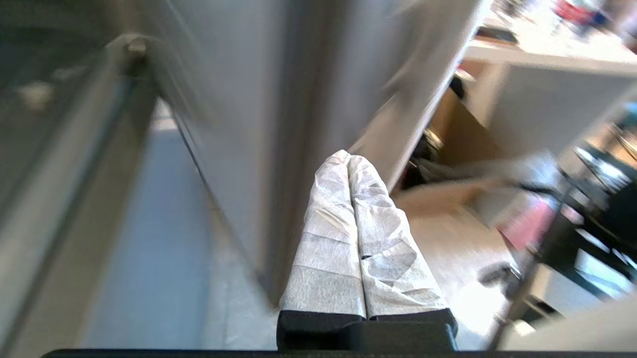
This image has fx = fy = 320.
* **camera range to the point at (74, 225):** 39.9 cm
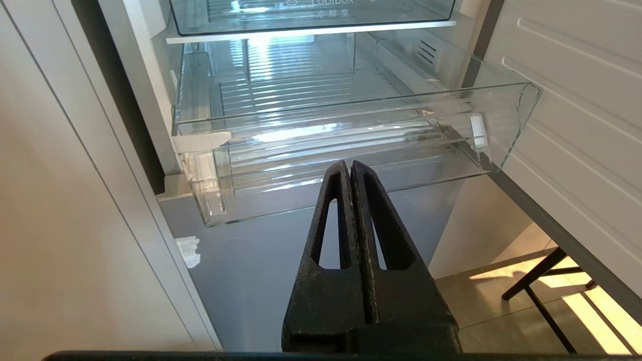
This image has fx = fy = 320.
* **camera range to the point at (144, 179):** 56.7 cm
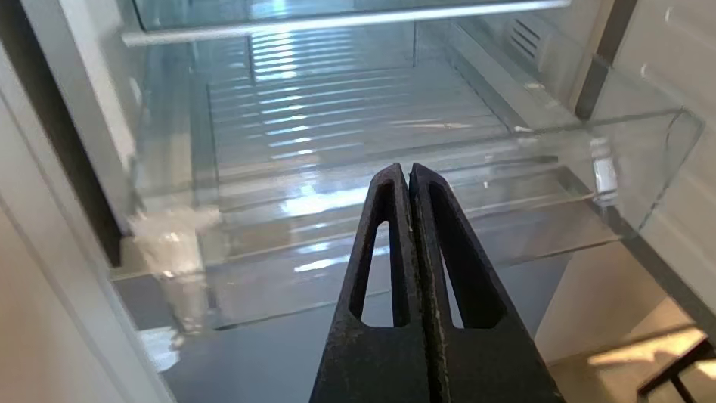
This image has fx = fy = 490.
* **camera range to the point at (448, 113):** 59.2 cm
